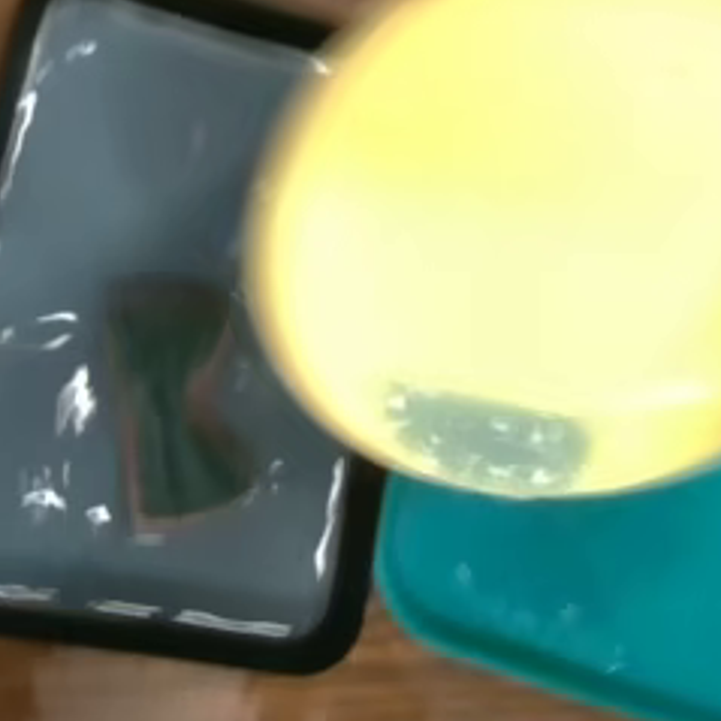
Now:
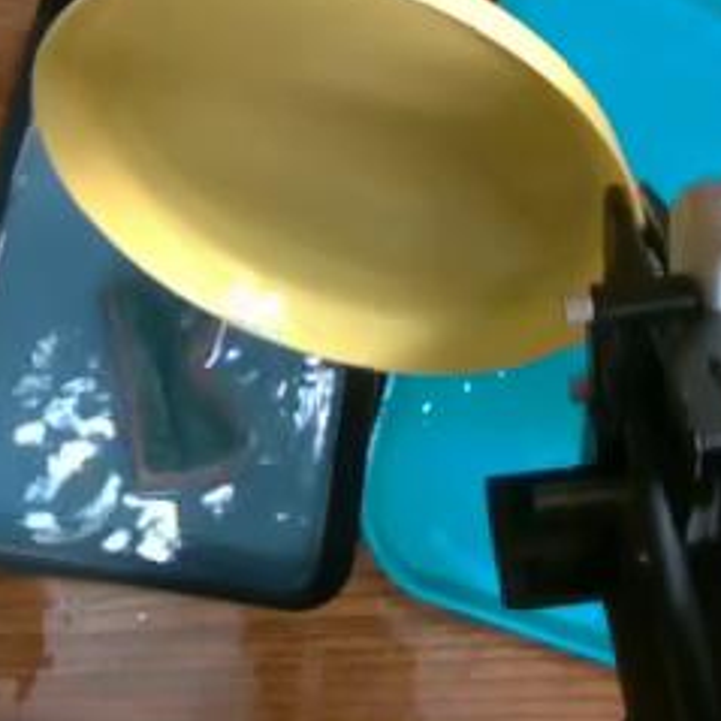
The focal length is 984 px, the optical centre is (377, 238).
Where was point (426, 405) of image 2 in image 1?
hidden
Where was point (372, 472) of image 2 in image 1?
[389, 509]
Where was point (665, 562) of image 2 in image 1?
moved
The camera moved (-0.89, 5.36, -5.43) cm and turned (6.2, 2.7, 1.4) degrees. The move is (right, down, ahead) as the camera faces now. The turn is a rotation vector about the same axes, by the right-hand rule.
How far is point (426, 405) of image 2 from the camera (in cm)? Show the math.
In image 1: hidden, so can't triangulate
Depth by eye ~ 49.0 cm
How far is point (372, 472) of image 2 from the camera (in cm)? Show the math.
In image 1: (389, 509)
Lens distortion: small
Corrected for the turn = (389, 509) rotated by (-6.2, -2.7, -1.4) degrees = (350, 628)
Disparity in y = 628 - 472 = 156 px
Pixels from centre = 628 - 238 = 390 px
Depth = (focal length * move down - pixels from centre * move ahead) / disparity = (984 * 5.36 - 390 * (-5.43)) / 156 = (5274.24 - (-2117.7)) / 156 = 7391.94 / 156 = 47.4 cm
